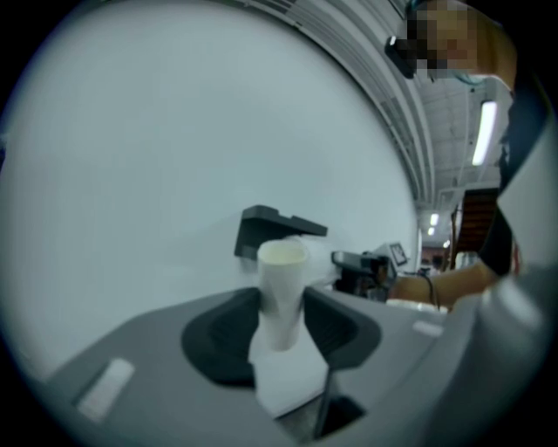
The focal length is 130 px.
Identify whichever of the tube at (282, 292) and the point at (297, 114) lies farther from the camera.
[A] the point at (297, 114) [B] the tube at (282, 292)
A
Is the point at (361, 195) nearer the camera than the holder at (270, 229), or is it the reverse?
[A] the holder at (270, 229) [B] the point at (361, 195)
A
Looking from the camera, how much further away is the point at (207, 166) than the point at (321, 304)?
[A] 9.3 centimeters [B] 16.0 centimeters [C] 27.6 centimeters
B
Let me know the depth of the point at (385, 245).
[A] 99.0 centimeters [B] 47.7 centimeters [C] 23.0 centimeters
C
